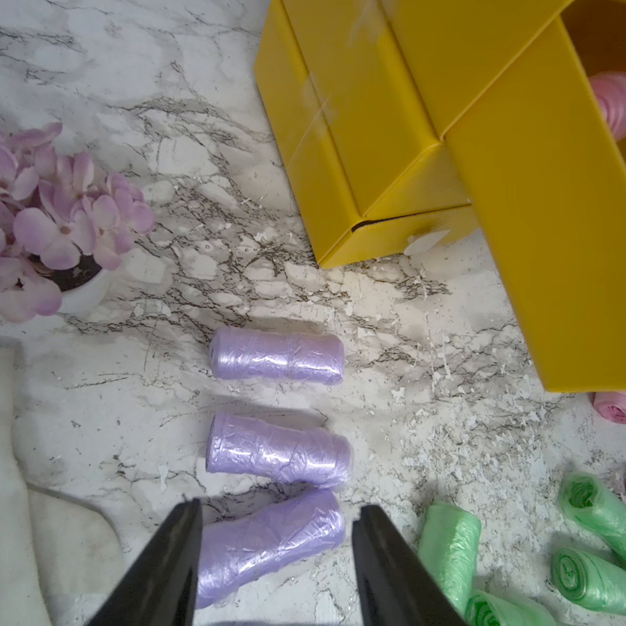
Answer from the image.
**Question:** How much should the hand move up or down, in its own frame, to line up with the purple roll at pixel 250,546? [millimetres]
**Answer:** Shift 126 millimetres down.

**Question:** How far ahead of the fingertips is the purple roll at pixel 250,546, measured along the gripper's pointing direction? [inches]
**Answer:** 2.8 inches in the pointing direction.

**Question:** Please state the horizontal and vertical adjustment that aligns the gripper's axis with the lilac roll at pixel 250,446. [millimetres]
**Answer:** Shift 16 millimetres to the left and 86 millimetres down.

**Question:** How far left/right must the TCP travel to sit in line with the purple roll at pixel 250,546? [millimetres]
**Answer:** My estimate is 15 millimetres to the left.

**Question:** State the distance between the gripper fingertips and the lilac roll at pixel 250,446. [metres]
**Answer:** Estimated at 0.139 metres.

